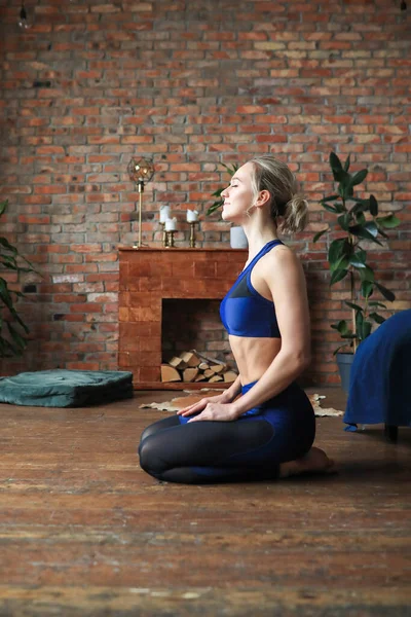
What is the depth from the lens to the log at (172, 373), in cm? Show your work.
Opposite edges: (160, 376), (180, 376)
Real size across the view ≈ 14.7 cm
Size in the image = 180 - 160 = 20 px
Focal length ≈ 650 px
Depth = focal length * real size / size in the image = 650 * 14.7 / 20 = 477.8 cm
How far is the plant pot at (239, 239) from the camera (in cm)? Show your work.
Opposite edges: (238, 226), (238, 249)
Real size across the view ≈ 17.2 cm
Size in the image = 249 - 226 = 23 px
Depth = focal length * real size / size in the image = 650 * 17.2 / 23 = 486.1 cm
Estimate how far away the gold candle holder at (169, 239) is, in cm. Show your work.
Opposite edges: (170, 231), (169, 247)
Real size across the view ≈ 12.9 cm
Size in the image = sqrt((170 - 169)^2 + (247 - 231)^2) = 16 px
Depth = focal length * real size / size in the image = 650 * 12.9 / 16 = 524.1 cm
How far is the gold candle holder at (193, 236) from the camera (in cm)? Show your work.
Opposite edges: (194, 222), (191, 247)
Real size across the view ≈ 19.9 cm
Size in the image = sqrt((194 - 191)^2 + (247 - 222)^2) = 25 px
Depth = focal length * real size / size in the image = 650 * 19.9 / 25 = 517.4 cm
